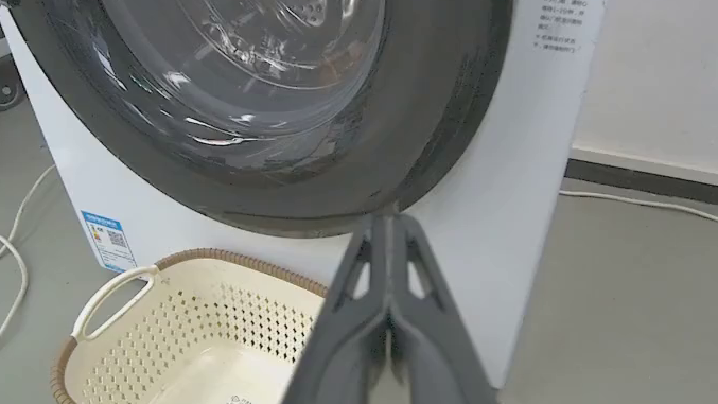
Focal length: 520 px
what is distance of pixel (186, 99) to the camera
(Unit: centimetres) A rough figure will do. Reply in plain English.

Measured from the camera, pixel (186, 99) is 54 centimetres away.

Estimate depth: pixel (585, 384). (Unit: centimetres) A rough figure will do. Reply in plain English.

Pixel (585, 384) sits 66 centimetres from the camera.

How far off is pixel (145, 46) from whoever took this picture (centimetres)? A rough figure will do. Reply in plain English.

The z-distance from the camera to pixel (145, 46) is 54 centimetres.

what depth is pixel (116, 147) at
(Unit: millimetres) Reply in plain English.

The camera is separated from pixel (116, 147) by 562 millimetres.

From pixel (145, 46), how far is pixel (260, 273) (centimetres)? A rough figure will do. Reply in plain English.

A straight line from pixel (145, 46) to pixel (260, 273) would be 28 centimetres long.

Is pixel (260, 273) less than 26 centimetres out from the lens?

No.

